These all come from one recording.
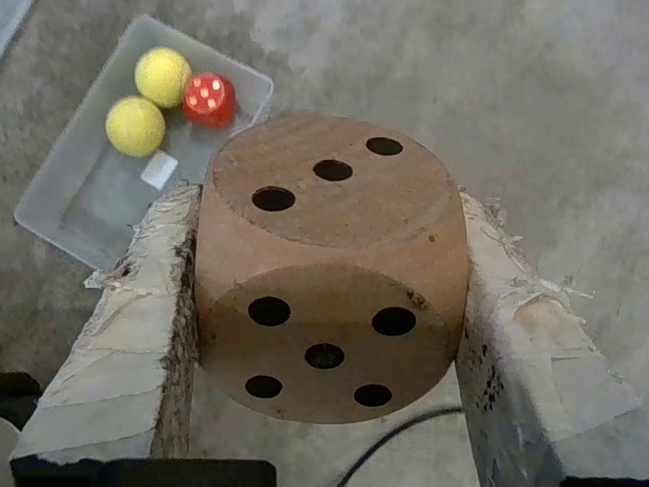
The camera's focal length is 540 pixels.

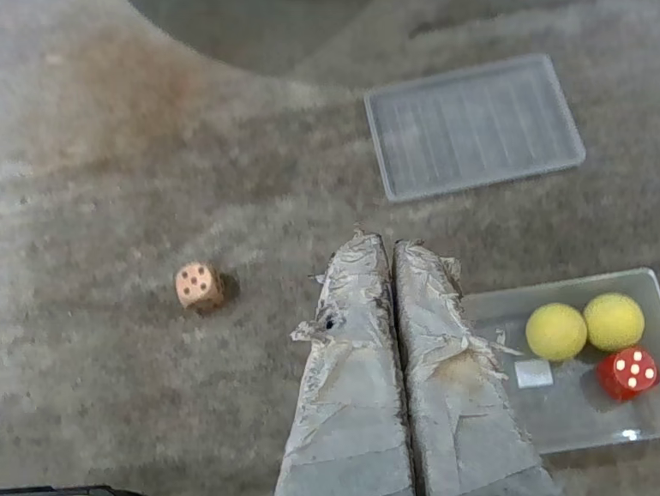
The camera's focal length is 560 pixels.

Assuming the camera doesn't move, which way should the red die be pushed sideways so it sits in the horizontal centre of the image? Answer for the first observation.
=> right
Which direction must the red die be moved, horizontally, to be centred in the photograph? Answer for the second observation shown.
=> left
